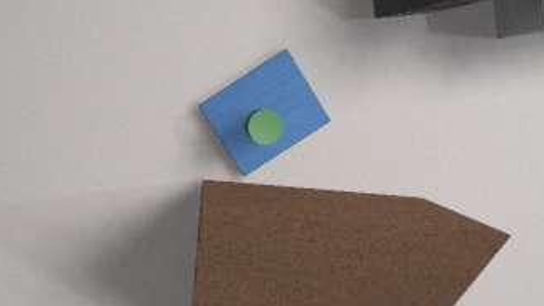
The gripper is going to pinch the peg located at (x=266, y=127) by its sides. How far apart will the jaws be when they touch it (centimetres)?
1.9
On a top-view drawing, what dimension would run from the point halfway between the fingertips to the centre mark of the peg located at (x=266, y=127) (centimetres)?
6.3
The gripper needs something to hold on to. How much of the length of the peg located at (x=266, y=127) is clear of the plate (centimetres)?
4.0
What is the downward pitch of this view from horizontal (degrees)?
84
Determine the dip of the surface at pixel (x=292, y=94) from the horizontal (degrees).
0
